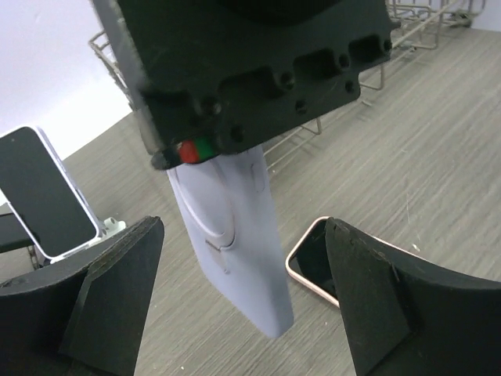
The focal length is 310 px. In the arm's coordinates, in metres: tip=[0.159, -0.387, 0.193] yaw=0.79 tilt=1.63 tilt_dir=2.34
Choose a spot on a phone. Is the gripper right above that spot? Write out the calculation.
Phone: at (45, 201)
Where the gripper would land: (244, 227)
Error right in the picture ≈ -0.262 m
Error up in the picture ≈ 0.143 m
Picture right, in the arm's axes = (cos(yaw), sin(yaw)) = (cos(0.79), sin(0.79)) = (0.704, 0.710)
Picture up, in the arm's axes = (-sin(yaw), cos(yaw)) = (-0.710, 0.704)
Move = error right × picture right + error up × picture up = -0.262 × (0.704, 0.710) + 0.143 × (-0.710, 0.704) = (-0.286, -0.085) m
Target = tip + move = (0.159, -0.387) + (-0.286, -0.085) = (-0.127, -0.472) m
Distance to move = √((-0.286)² + (-0.085)²) = 0.298 m
Lined up (within 0.02 m)? 0.298 ≥ 0.02, so no
